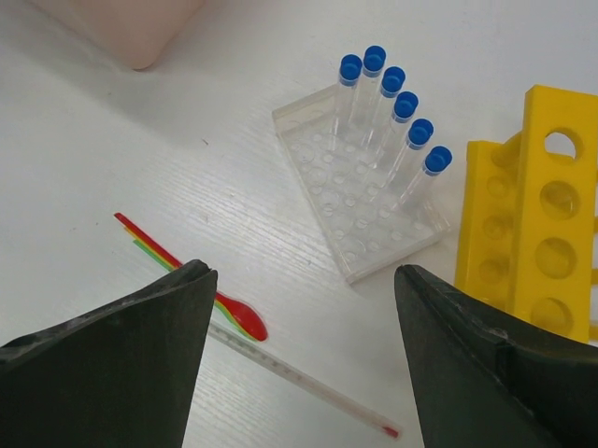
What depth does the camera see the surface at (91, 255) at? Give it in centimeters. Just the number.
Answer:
30
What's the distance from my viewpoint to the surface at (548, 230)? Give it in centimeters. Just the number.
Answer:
21
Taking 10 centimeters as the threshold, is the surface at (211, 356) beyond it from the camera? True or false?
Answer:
True
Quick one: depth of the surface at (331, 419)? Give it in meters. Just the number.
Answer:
0.27
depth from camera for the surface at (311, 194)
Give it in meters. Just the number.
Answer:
0.31
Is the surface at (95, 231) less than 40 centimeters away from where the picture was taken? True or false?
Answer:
True
